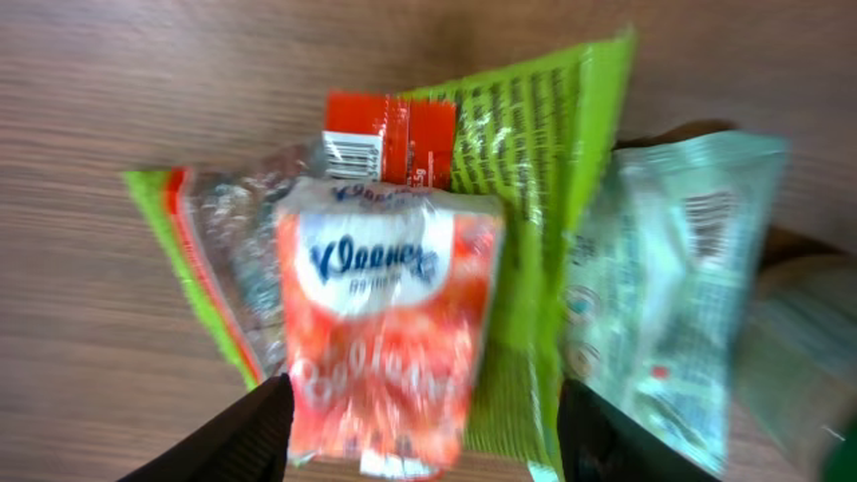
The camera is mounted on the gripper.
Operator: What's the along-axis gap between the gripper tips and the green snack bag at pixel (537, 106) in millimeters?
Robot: ~36 mm
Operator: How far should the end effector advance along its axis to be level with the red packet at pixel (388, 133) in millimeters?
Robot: ~37 mm
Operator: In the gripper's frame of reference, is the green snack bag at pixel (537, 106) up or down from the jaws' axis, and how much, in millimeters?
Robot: 57 mm up
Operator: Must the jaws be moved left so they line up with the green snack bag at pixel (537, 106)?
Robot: No
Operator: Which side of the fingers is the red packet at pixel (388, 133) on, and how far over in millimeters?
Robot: 9 mm left
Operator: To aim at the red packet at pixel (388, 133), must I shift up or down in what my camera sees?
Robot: Up
